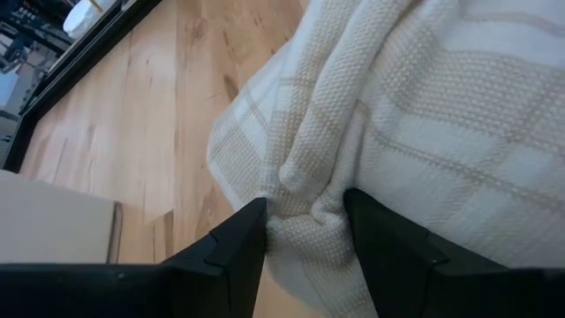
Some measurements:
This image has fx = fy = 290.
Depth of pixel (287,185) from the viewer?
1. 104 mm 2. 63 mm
1
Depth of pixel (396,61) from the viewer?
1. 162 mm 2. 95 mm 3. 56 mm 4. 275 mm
2
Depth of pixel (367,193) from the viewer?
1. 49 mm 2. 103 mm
2
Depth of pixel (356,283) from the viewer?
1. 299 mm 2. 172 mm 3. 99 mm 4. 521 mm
3
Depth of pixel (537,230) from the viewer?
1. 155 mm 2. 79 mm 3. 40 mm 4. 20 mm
2
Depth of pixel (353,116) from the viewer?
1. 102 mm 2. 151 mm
1
